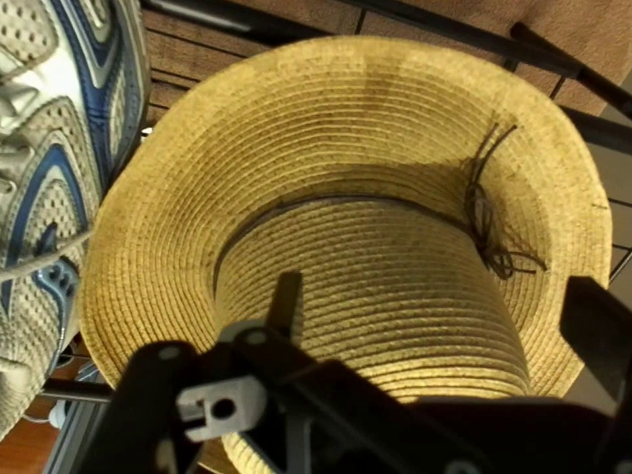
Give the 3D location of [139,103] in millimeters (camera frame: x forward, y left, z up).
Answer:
(214, 76, 58)

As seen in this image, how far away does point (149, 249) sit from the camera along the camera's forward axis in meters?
0.269

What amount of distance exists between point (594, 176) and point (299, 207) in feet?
0.525

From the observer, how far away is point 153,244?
26.8 centimetres

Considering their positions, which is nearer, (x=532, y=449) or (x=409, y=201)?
(x=532, y=449)

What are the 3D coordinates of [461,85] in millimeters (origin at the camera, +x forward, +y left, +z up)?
(224, -68, 71)

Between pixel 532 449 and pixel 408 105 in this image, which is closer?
pixel 532 449

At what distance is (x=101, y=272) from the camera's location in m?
0.263

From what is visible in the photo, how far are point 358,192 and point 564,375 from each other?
191 millimetres

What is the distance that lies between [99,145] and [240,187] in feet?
0.216

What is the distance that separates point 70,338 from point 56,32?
0.484 ft

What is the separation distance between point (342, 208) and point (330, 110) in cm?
4.7

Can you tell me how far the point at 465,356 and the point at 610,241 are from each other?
5.74 inches

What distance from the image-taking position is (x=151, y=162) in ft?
0.756

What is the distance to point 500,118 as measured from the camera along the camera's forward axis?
237 mm

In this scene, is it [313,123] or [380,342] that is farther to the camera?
[313,123]

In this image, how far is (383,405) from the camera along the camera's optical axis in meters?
0.085

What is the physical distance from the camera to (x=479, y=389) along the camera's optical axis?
0.191 m

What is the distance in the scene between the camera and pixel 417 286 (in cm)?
20.1

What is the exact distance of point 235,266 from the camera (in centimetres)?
24.0

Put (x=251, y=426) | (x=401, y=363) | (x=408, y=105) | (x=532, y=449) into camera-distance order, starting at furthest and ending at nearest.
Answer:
(x=408, y=105) → (x=401, y=363) → (x=251, y=426) → (x=532, y=449)

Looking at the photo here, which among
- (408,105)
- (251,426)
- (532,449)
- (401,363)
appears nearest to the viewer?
(532,449)

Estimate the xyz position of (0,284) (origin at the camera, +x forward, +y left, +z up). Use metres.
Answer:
(0.201, 0.126, -0.019)
